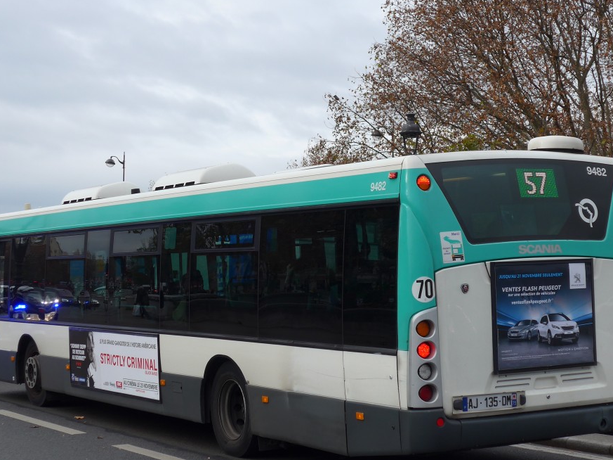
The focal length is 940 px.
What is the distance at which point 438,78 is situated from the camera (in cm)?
2616

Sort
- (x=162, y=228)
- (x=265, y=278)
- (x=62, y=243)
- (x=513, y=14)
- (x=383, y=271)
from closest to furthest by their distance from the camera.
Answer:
(x=383, y=271) → (x=265, y=278) → (x=162, y=228) → (x=62, y=243) → (x=513, y=14)

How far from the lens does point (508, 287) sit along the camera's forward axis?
23.1 ft

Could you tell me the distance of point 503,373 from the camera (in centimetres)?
699

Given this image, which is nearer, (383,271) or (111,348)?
(383,271)

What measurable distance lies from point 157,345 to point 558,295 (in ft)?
14.8

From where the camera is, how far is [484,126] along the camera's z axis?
25.5m

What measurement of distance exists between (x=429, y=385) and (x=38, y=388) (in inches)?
309

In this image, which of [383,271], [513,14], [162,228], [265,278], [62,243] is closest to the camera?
[383,271]

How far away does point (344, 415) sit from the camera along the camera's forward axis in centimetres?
729

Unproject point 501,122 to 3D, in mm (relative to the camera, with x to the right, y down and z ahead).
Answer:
(5318, -2918, 25565)

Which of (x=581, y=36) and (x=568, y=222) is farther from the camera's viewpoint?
(x=581, y=36)

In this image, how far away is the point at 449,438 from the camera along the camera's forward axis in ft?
22.0

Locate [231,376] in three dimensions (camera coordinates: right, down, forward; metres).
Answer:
(-0.71, 1.38, 8.91)

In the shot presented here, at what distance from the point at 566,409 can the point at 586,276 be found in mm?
1042

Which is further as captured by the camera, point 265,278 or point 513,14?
point 513,14

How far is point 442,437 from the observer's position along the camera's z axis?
6674 mm

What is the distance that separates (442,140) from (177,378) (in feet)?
58.5

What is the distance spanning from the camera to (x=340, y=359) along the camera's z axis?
24.2 feet

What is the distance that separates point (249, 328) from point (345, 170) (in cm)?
193

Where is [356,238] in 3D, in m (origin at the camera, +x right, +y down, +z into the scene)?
(0.39, 0.07, 7.35)

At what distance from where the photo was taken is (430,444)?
262 inches

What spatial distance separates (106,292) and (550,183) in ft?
18.8
